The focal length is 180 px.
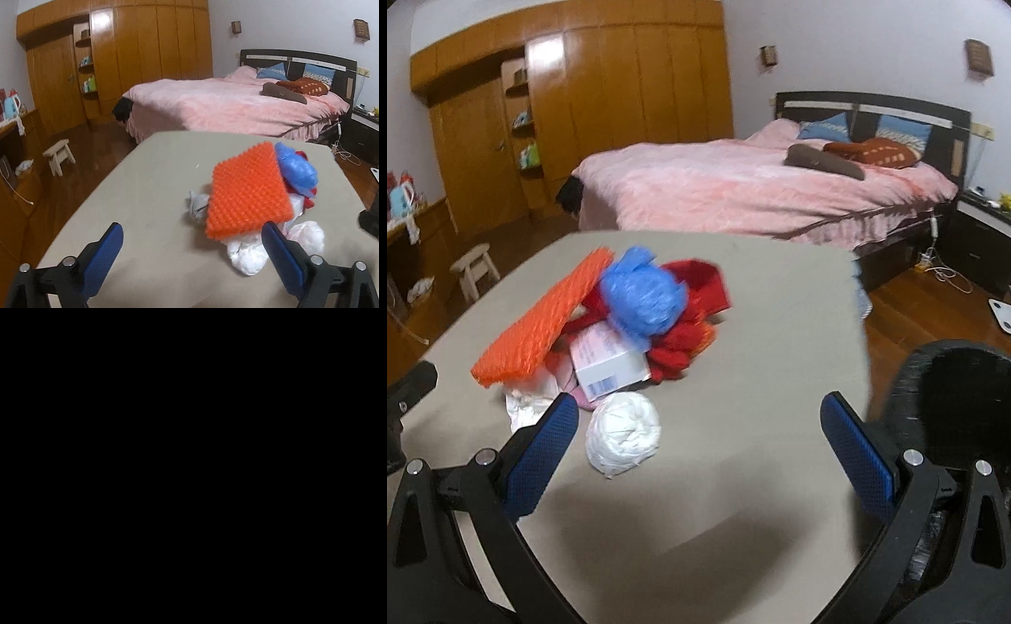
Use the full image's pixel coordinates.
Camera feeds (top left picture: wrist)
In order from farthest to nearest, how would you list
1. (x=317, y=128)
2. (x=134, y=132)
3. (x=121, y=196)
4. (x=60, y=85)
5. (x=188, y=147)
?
(x=60, y=85), (x=134, y=132), (x=317, y=128), (x=188, y=147), (x=121, y=196)

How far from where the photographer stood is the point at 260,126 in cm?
75.8

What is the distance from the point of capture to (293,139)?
0.926 metres

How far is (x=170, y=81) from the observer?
5.997ft

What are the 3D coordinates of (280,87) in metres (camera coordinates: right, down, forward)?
(0.638, -0.483, 1.098)

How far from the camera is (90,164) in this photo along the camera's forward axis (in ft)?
5.123

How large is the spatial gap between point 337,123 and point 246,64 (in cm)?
185.3

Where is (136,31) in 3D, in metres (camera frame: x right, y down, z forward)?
(-0.892, -2.111, 2.453)

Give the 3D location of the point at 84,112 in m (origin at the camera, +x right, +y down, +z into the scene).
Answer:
(-1.984, -0.825, 2.943)

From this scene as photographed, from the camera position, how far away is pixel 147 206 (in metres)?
0.296

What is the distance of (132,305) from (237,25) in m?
3.459

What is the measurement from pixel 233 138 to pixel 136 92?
1.203 meters

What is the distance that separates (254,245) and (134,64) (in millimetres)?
3174

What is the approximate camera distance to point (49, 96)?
2.464 m

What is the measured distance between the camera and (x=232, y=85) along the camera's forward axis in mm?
1604

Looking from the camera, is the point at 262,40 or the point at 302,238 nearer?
the point at 302,238

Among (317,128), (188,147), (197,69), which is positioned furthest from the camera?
(197,69)

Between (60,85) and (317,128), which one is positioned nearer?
(317,128)

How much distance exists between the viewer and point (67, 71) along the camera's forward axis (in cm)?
249.7

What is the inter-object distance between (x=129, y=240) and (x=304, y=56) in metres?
2.630

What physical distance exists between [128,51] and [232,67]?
6.120ft

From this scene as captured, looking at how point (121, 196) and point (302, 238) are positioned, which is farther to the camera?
point (121, 196)

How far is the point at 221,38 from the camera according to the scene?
294.4 centimetres
